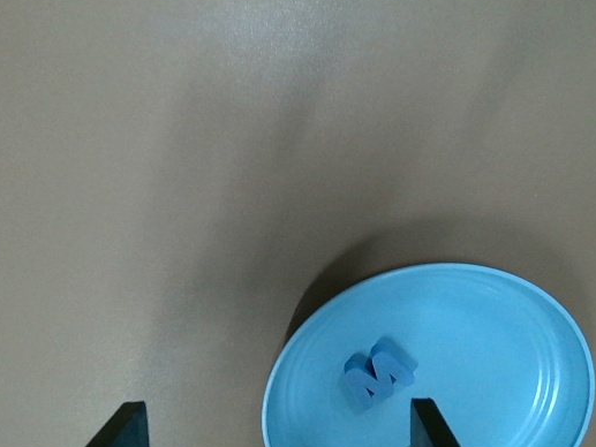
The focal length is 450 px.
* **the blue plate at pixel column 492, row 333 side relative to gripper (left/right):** right
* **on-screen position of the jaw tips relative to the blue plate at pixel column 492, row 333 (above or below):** below
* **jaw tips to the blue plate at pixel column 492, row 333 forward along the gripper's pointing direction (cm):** 10.5
